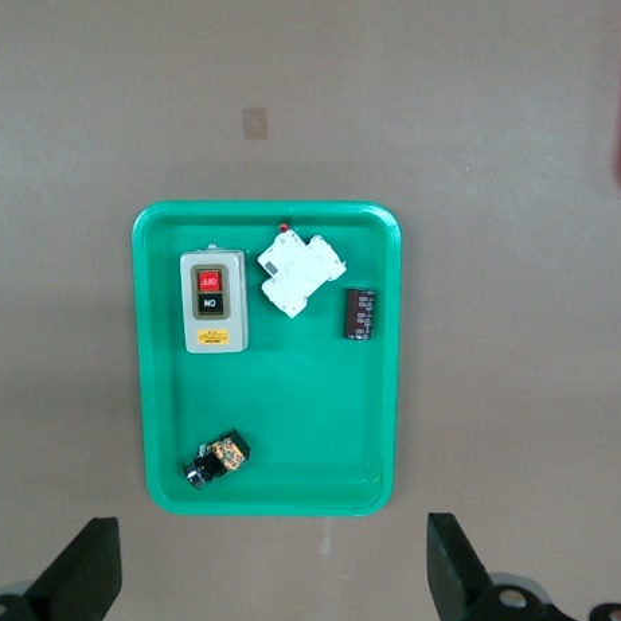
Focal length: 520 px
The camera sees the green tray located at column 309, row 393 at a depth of 56.3 centimeters.
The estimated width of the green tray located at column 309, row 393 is 26.2 centimeters.
